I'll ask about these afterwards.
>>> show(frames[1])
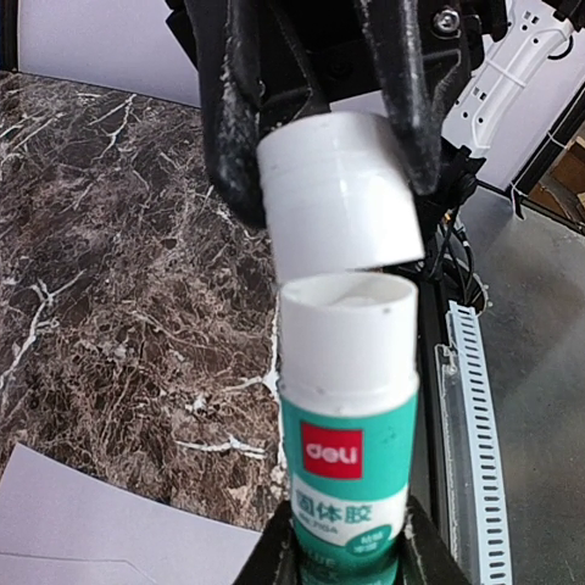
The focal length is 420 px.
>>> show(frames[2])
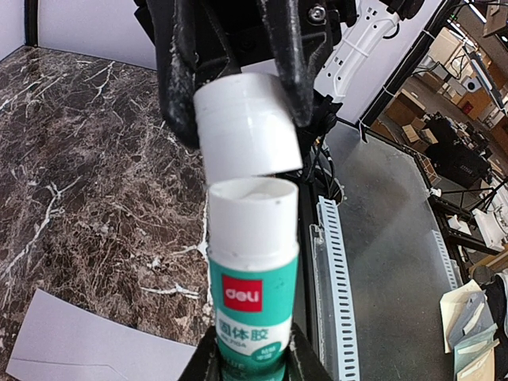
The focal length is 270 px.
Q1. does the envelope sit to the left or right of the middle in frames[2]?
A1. Left

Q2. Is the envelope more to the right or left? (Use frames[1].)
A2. Left

